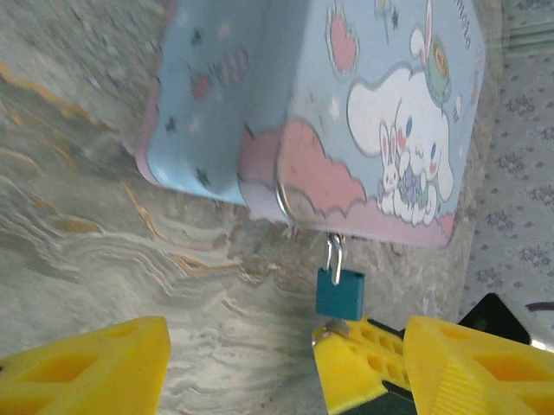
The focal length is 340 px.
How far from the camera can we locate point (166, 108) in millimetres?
120

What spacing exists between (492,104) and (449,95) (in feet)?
1.790

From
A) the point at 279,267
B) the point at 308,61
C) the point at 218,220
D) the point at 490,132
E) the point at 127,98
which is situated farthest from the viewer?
the point at 490,132

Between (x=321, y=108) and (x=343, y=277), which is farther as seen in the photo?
(x=343, y=277)

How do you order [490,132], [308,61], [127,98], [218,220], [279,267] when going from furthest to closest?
[490,132], [279,267], [218,220], [127,98], [308,61]

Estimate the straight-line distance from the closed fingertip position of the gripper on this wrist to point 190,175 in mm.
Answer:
56

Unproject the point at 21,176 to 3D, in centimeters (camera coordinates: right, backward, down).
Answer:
(-8.0, -10.3, -1.0)

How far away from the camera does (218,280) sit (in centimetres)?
17.0

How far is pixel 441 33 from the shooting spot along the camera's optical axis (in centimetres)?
14.4

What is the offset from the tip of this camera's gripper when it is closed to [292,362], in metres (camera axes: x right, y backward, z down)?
(0.006, -0.138, 0.071)

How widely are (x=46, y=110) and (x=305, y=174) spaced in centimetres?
8.5

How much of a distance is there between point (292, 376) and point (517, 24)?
76.9 centimetres

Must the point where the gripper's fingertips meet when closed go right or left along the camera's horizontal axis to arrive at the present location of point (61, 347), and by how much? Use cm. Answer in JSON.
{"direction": "left", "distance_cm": 4.8}

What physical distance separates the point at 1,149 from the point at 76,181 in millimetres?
22

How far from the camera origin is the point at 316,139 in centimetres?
8.9

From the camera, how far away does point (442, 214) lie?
7.31 inches

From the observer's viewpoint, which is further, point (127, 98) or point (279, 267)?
point (279, 267)

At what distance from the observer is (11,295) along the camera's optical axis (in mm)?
106

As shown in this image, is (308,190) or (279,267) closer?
(308,190)

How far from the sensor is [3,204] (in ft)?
0.330

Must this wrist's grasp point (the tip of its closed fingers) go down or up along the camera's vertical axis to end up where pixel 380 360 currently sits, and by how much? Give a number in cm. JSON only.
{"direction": "down", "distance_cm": 4.8}

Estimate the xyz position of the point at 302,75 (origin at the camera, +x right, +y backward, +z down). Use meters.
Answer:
(0.005, -0.082, -0.032)

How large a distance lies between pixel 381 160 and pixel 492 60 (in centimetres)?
58.2

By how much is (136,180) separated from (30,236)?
39 millimetres

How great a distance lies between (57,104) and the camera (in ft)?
0.353

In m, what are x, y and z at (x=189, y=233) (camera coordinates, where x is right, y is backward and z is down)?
(-0.041, -0.153, 0.011)

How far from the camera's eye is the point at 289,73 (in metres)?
0.082
